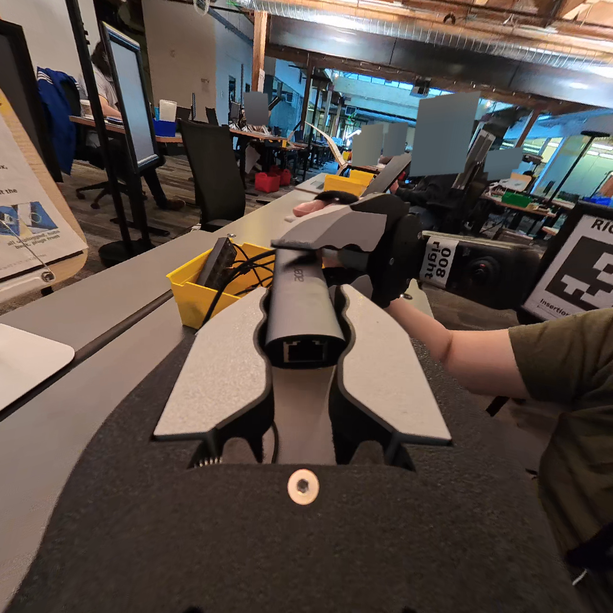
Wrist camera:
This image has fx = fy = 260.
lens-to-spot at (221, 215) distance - 140.5 cm.
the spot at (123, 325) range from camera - 43.8 cm.
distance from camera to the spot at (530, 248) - 16.6 cm.
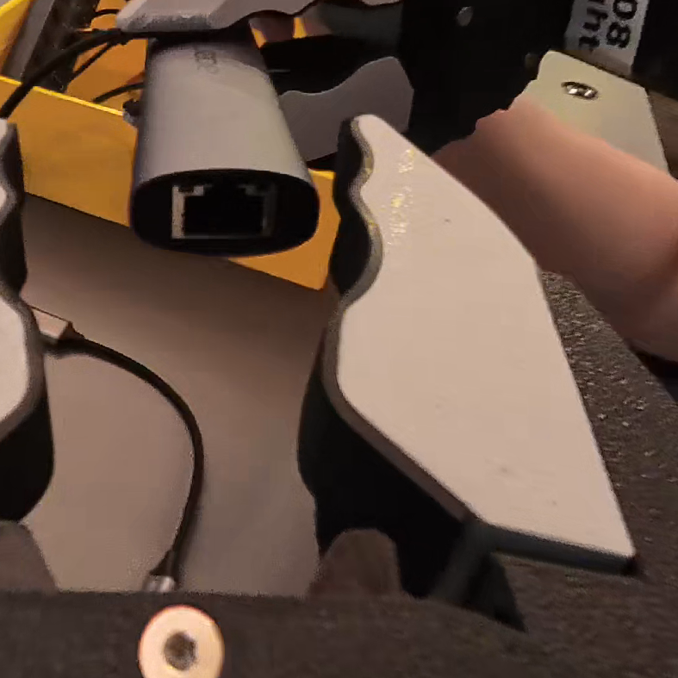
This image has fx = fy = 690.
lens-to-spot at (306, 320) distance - 44.8 cm.
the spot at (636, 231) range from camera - 42.8 cm.
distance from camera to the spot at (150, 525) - 34.8 cm.
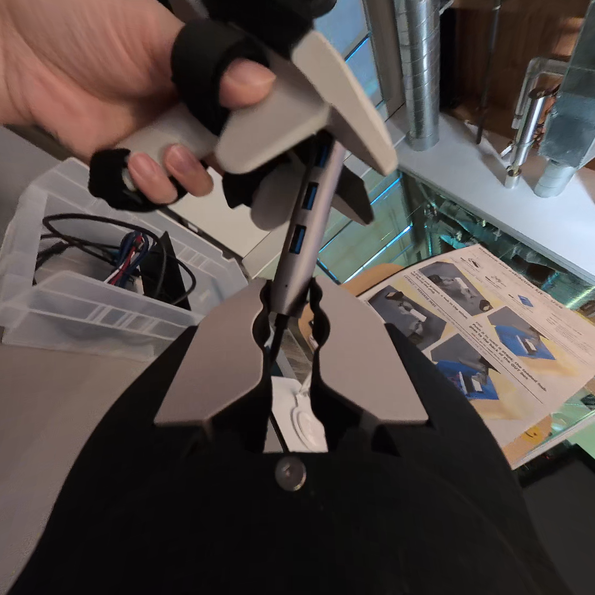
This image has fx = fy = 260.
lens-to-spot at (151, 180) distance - 13.2 cm.
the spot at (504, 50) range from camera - 239.0 cm.
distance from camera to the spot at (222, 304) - 10.6 cm.
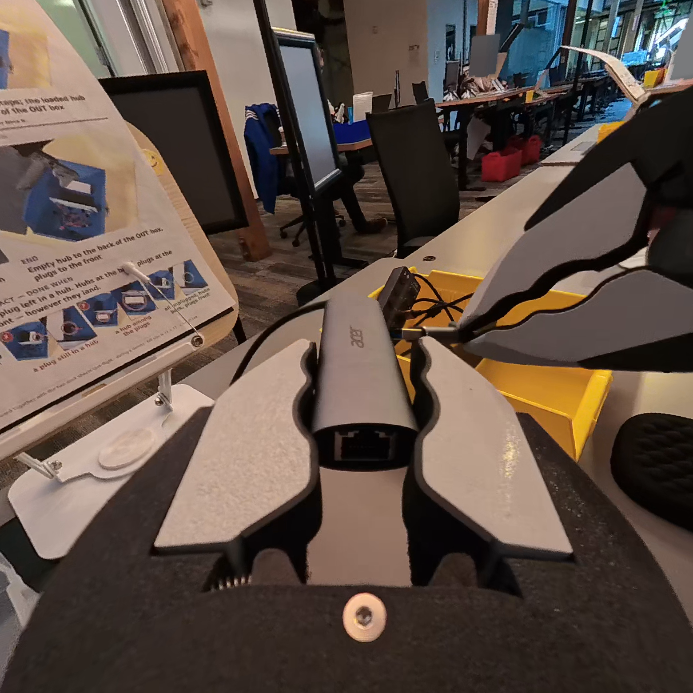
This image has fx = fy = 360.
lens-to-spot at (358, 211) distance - 330.1 cm.
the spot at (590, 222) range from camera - 13.4 cm.
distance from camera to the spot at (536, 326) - 14.7 cm.
